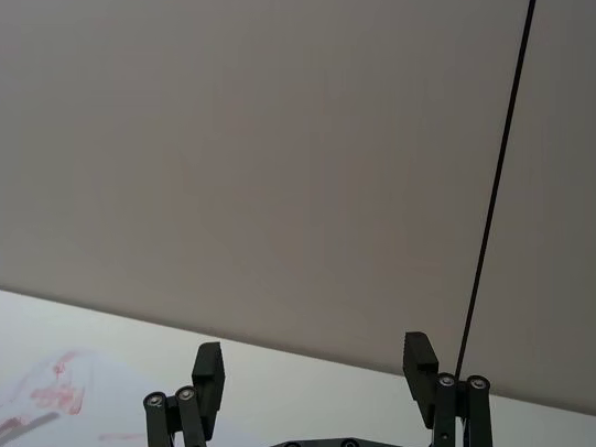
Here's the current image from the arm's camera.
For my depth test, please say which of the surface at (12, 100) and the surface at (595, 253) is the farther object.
The surface at (12, 100).
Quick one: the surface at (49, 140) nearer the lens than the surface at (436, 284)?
No.
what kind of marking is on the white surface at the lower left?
reddish smudges or scribbles
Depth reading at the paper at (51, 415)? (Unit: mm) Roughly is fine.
386 millimeters.
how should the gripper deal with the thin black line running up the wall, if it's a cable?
steer clear so it doesn't snag
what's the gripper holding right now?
nothing, it's empty
